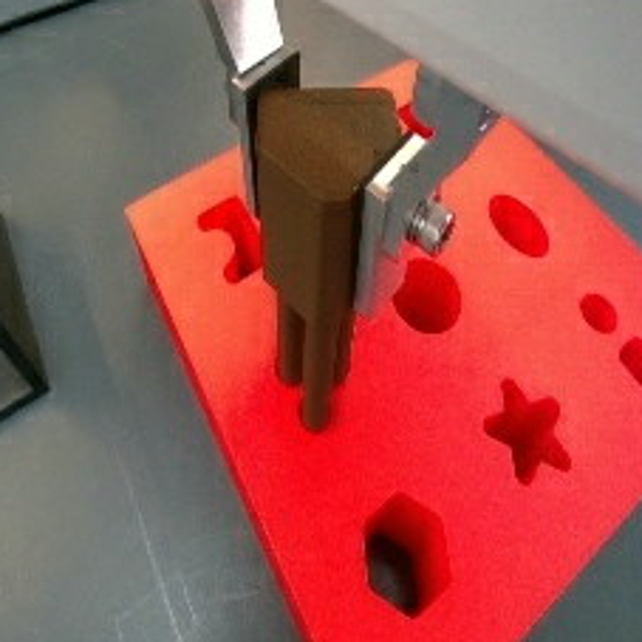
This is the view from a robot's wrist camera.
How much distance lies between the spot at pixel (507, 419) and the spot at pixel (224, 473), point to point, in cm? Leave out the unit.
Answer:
14.3
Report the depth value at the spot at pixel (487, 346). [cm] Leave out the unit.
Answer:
21.4
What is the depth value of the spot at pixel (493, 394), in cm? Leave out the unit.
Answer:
20.3
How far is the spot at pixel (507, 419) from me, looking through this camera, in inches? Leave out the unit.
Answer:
8.5
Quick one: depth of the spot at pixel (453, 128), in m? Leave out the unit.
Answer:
0.099
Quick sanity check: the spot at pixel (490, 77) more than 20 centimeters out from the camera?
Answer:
No.
